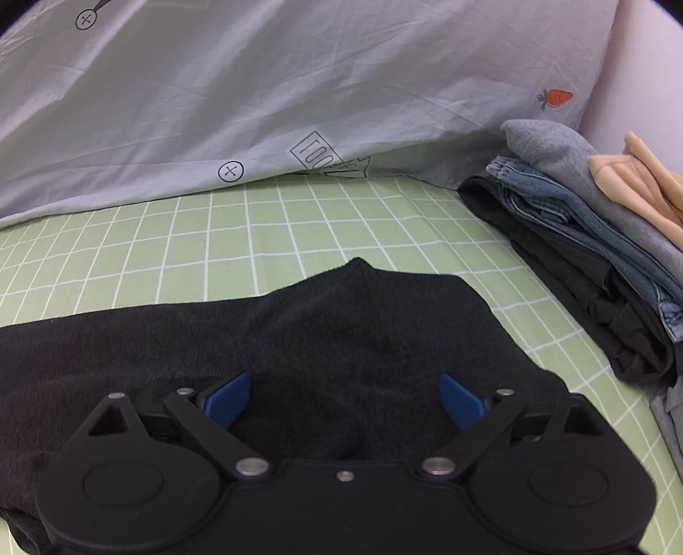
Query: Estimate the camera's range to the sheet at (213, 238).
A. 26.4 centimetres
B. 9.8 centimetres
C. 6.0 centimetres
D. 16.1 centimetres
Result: A
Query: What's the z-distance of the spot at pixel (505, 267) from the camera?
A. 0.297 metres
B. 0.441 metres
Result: A
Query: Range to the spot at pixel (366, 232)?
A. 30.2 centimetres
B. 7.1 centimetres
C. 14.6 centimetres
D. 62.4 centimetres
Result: A
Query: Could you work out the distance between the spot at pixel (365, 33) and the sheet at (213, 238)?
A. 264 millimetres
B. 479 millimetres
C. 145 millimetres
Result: A
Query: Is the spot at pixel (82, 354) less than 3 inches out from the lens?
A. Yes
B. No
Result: B
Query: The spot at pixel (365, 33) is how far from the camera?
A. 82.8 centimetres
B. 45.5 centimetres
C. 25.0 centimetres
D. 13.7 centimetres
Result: C
